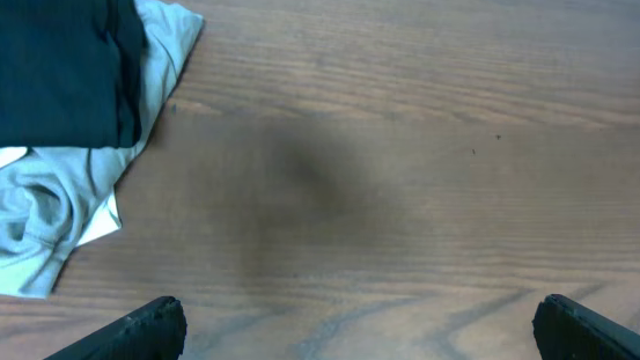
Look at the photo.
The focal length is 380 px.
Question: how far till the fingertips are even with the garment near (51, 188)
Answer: Approximately 15.9 centimetres.

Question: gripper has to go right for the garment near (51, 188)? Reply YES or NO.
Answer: NO.

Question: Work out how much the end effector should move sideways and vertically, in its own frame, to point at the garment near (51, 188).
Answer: 21.5 centimetres to the left; 4.5 centimetres down.

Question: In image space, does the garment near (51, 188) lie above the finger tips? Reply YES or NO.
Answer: YES.

